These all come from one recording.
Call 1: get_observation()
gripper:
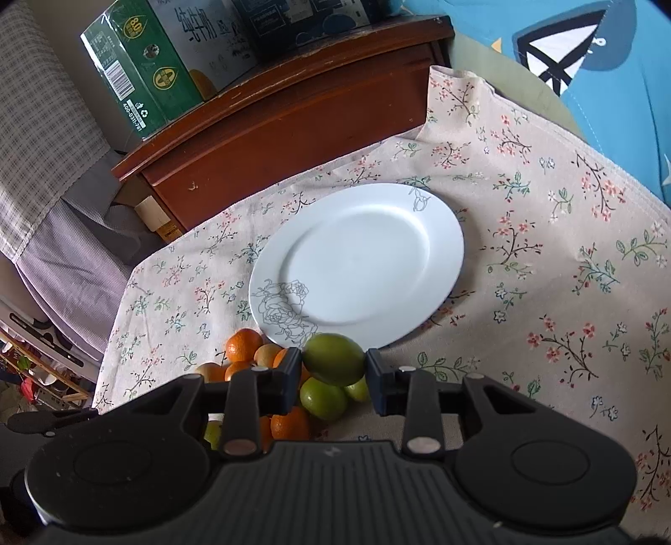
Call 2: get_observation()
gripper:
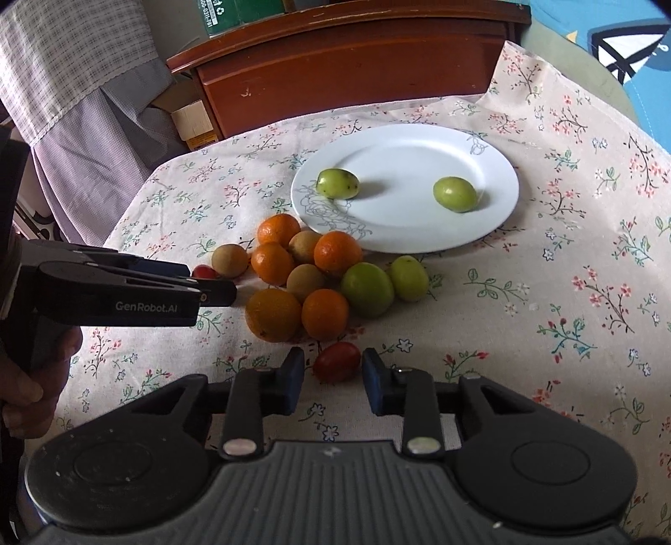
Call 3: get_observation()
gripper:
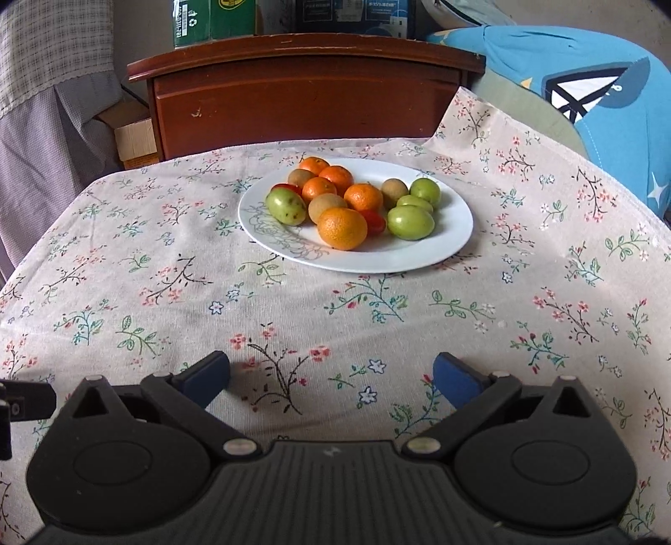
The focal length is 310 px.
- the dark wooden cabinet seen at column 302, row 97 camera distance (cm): 36.3
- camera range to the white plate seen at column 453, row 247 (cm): 21.6
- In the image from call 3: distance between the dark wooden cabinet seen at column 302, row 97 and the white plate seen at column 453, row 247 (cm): 29.5
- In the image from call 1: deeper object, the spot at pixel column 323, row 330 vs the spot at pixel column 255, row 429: spot at pixel column 323, row 330
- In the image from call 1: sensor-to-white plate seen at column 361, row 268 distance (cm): 28.1
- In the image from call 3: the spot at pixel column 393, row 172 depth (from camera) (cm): 32.8
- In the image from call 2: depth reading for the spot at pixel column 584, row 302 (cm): 15.8
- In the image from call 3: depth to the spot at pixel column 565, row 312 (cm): 18.2
